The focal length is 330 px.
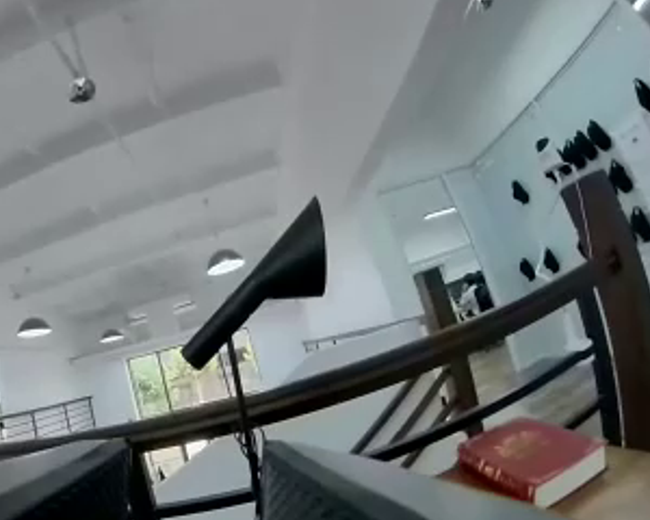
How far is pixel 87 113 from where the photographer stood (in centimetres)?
265.6

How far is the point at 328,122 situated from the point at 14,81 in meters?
2.904

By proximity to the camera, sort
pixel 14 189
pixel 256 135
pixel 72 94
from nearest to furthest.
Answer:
pixel 72 94 → pixel 14 189 → pixel 256 135

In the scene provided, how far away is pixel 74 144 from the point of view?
2820mm

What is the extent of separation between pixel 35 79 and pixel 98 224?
8.690 feet

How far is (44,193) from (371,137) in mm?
3954

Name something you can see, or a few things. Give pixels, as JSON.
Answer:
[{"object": "red book", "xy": [534, 458]}]

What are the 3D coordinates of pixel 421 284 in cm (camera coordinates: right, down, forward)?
(71.9, 17.7, 257.0)

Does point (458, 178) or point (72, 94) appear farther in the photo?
point (458, 178)

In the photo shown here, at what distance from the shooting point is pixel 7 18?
133.6 cm

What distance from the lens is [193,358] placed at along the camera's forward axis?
0.462 meters

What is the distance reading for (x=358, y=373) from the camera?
0.786 m

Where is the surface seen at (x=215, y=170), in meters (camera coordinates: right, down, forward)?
(-1.577, -1.398, 4.712)

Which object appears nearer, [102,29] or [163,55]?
[102,29]

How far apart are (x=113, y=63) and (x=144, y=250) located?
394.2cm

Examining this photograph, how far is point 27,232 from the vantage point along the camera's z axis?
356.8cm

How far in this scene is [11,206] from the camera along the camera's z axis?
2.946m

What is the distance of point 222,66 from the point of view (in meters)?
3.112
